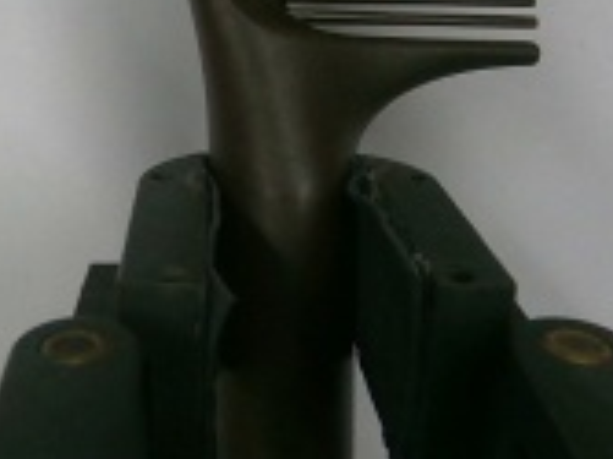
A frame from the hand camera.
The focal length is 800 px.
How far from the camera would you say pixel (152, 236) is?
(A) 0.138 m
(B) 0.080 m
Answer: (B) 0.080 m
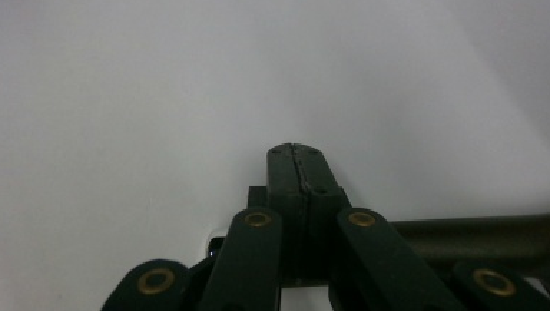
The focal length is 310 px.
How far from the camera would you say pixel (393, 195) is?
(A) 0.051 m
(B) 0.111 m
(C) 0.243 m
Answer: (B) 0.111 m
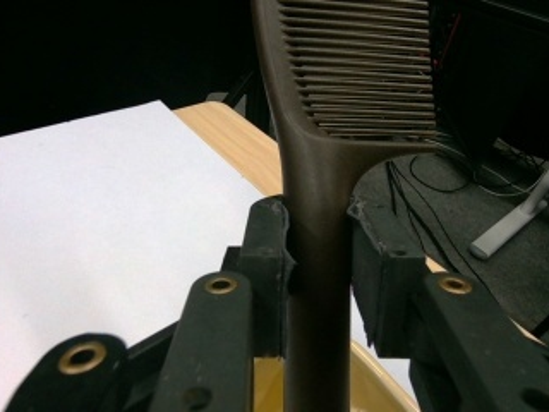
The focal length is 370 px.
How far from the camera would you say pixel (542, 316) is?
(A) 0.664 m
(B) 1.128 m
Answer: (B) 1.128 m
